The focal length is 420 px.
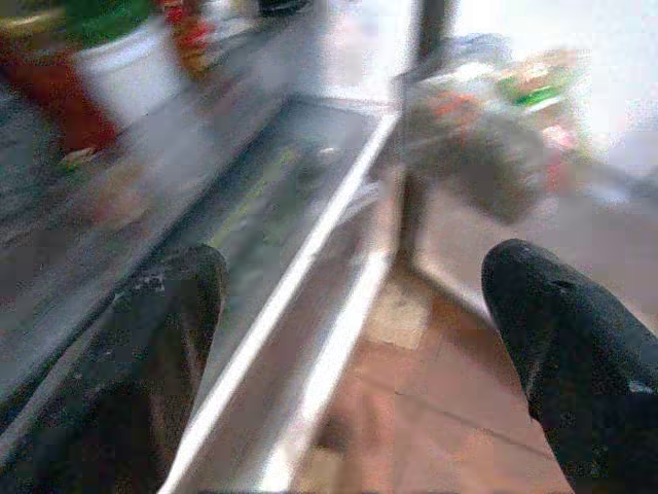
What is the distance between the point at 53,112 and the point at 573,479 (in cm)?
31.3

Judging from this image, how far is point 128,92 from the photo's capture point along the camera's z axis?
0.308m

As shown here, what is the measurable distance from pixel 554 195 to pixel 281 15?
1.026 ft

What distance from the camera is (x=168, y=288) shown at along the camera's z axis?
0.073 m

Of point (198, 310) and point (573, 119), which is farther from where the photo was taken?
point (573, 119)

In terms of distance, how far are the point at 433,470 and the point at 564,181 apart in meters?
0.501

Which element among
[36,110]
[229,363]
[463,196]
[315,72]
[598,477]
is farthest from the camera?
[315,72]

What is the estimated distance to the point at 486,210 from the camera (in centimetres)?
38.3

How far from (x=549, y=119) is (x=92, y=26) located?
32.7 cm

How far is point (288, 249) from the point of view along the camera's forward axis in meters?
0.394

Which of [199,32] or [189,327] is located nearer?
[189,327]

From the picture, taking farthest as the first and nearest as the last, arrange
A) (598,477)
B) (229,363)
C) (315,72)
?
(315,72) → (229,363) → (598,477)

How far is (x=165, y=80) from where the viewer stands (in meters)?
0.334

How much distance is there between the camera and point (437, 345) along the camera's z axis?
75.5cm

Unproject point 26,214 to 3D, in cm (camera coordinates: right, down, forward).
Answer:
(-17.9, -1.9, 24.1)

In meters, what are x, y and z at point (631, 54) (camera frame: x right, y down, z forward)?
(0.230, -0.150, 0.324)

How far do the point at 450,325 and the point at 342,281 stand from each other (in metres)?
0.285

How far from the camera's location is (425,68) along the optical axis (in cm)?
35.0

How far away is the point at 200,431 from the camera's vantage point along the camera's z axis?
283mm

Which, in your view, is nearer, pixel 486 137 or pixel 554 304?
pixel 554 304

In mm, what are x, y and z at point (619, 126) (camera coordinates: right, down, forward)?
(245, -105, 359)

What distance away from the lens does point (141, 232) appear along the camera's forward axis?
353mm

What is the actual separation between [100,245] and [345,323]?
39.8 centimetres
